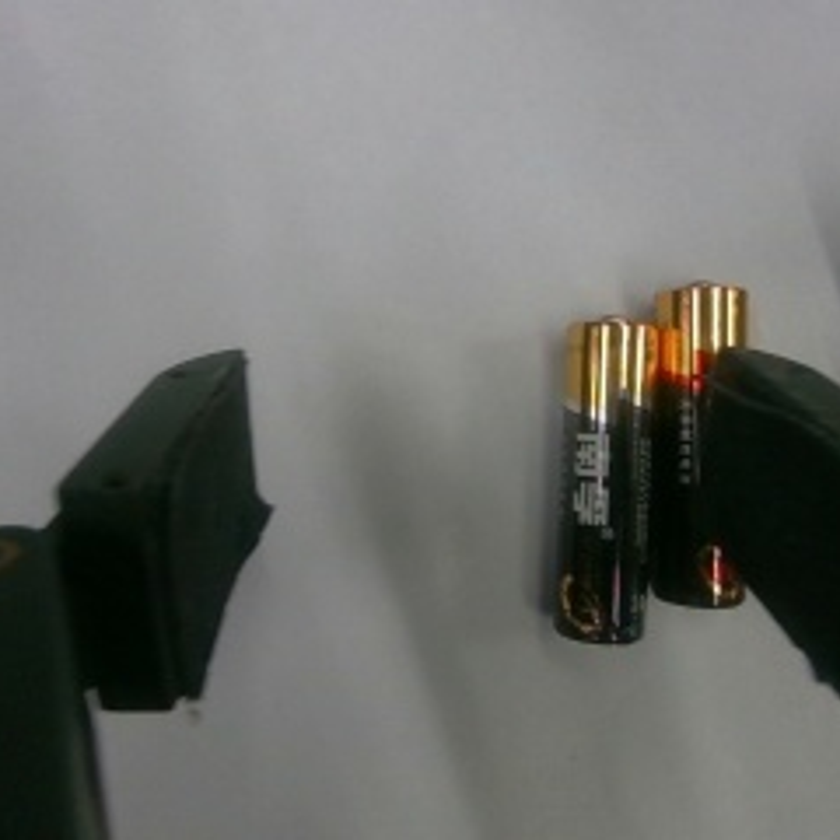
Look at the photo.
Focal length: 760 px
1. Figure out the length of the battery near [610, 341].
That's around 49 mm.
